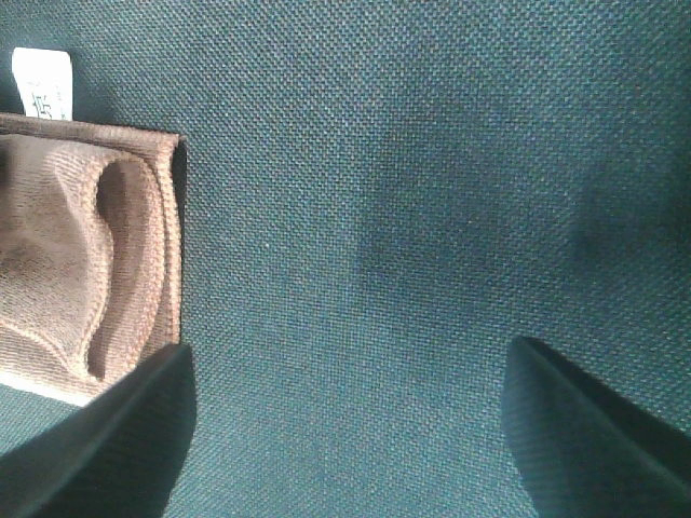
(1) Under 40 cm from the camera, the point at <148, 99>?
Solution: Yep.
(2) Under 40 cm from the camera, the point at <282, 387>?
Solution: Yep.
(3) Under 19 cm from the camera, the point at <554, 395>?
Solution: Yep.
(4) Under 10 cm from the camera, the point at <523, 117>?
Solution: Nope.
(5) Under 9 cm from the camera, the point at <341, 121>?
Solution: Nope.
(6) Under 9.6 cm from the camera, the point at <686, 216>?
Solution: Nope.
(7) Is the separation between the point at <160, 71> and the camera under 30 cm?
Solution: Yep.
